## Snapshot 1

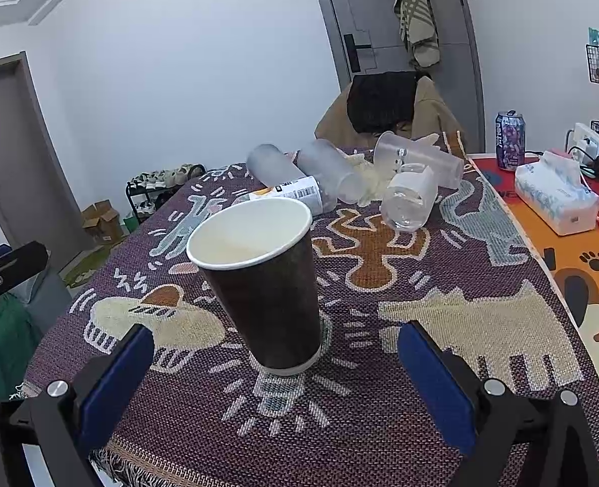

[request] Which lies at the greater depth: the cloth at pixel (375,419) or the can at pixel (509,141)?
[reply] the can
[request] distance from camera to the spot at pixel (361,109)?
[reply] 42.1 inches
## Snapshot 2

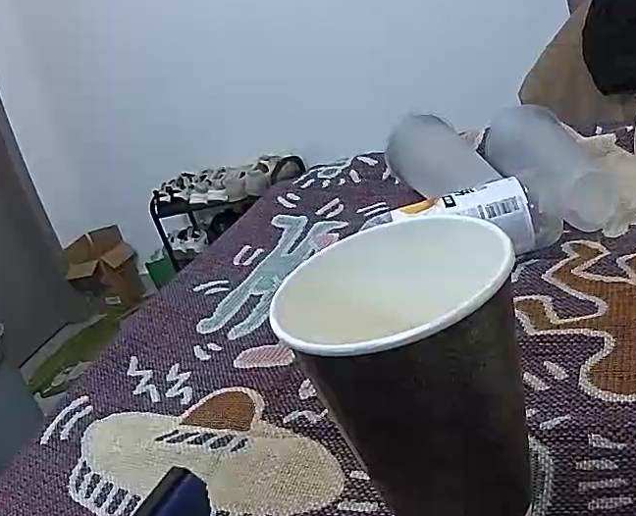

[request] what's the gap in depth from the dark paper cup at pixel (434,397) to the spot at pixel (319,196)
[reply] 21.5 inches
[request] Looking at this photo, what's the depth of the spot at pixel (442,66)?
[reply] 73.3 inches
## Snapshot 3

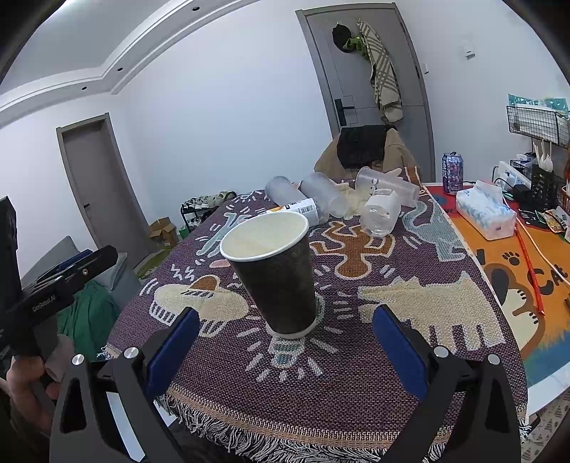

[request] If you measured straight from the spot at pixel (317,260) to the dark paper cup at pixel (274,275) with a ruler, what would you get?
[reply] 7.9 inches
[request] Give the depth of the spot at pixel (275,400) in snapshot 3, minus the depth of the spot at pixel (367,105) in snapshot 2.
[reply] -72.7 inches
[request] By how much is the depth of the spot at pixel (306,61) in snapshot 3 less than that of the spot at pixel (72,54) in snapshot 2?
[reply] 43.1 inches
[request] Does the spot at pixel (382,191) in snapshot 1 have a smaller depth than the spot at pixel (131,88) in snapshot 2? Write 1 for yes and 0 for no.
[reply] 1
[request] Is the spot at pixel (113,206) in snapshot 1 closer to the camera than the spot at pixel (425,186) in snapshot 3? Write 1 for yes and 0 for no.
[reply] 0
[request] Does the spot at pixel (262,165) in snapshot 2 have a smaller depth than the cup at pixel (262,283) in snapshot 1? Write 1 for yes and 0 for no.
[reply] 0
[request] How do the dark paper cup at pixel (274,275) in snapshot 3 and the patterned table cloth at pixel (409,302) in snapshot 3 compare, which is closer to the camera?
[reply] the dark paper cup
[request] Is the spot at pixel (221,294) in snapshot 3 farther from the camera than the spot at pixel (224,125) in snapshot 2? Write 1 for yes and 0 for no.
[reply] 0
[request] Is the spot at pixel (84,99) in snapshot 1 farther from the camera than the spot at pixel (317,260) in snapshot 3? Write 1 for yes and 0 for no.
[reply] 1
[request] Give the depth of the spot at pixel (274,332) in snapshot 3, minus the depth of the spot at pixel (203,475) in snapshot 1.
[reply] 3.4 inches
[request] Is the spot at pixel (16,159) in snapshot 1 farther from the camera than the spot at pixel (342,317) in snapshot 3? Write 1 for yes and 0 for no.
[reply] 1
